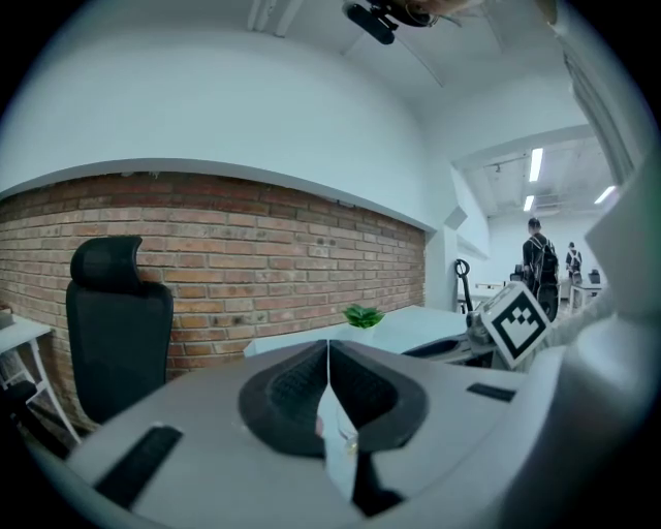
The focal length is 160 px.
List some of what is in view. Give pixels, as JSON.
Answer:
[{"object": "person", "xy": [536, 270]}]

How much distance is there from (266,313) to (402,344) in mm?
583

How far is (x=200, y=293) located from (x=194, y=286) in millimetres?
36

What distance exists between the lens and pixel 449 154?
119.1 cm

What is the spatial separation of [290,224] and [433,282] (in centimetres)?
134.6

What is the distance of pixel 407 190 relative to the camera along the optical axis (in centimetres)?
100.2

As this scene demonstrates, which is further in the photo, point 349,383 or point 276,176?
point 276,176

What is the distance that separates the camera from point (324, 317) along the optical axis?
0.770 metres

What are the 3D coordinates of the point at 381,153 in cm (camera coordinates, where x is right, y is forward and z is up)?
(32.9, 87.0, 72.5)

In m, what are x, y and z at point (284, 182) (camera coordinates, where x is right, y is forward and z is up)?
(-0.197, 0.597, 0.343)

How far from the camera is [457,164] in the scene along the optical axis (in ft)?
4.066

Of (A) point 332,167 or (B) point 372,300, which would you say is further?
(B) point 372,300

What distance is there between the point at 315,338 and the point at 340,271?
364mm

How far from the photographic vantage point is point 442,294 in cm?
123.1

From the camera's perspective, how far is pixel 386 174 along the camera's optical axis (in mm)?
879

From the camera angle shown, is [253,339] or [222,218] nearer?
[222,218]

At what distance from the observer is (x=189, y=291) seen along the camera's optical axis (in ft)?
1.522

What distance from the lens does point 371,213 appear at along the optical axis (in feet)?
3.208
